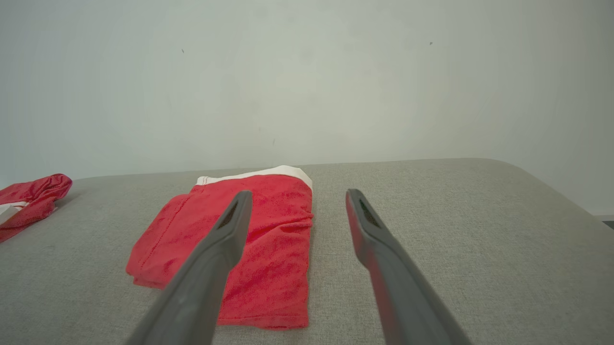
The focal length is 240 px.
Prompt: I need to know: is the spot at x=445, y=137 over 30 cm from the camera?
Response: yes

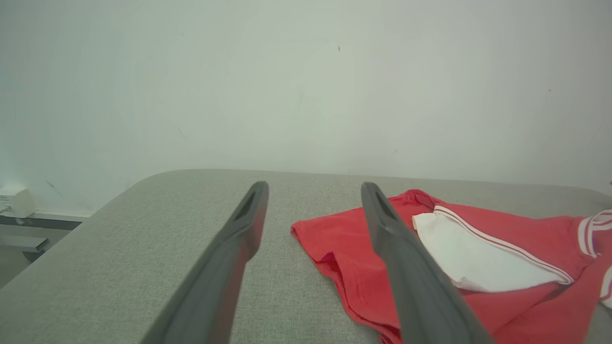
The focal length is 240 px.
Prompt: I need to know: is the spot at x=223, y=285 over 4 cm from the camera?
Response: yes

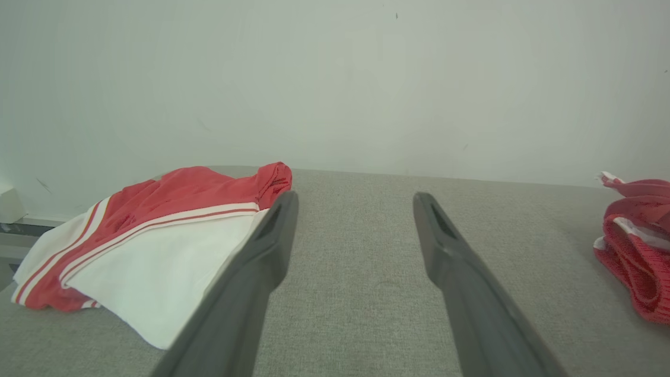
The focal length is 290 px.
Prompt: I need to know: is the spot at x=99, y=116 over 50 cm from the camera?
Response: yes

